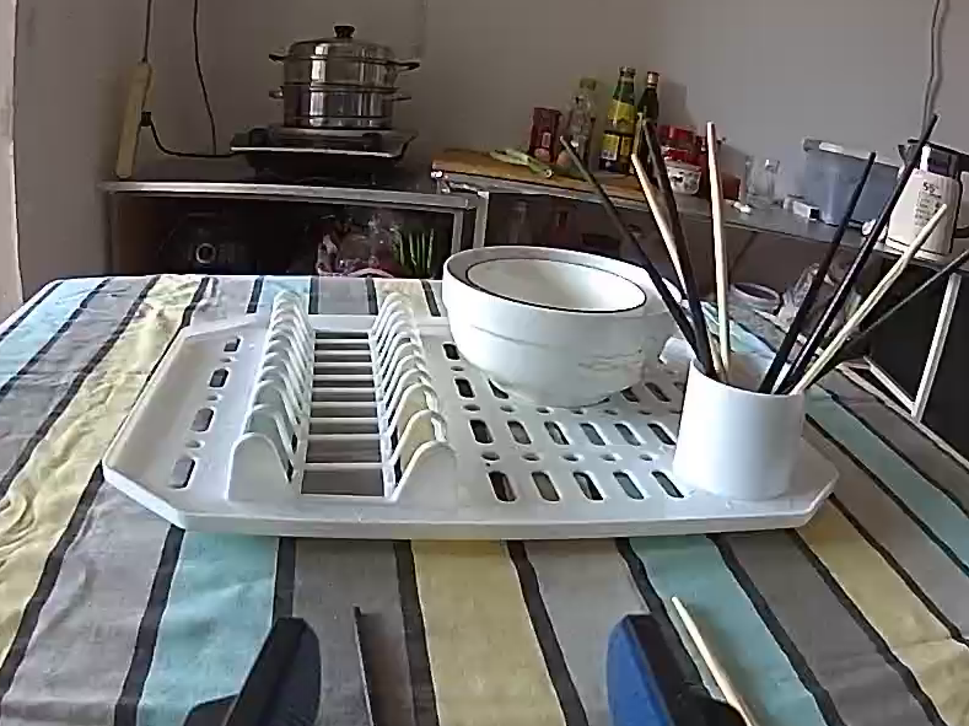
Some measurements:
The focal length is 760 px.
please estimate depth for the white cup
14.4 inches from the camera.
how wide is the white bowl @ (555, 323), more than 2 inches? Yes or no?
Yes
Work out how far the black chopstick @ (787, 345) is from the white bowl @ (555, 323).
5.1 inches or so.
Out of the black chopstick @ (787, 345) and the white dish rack, which one is the farther away?
The black chopstick is further away.
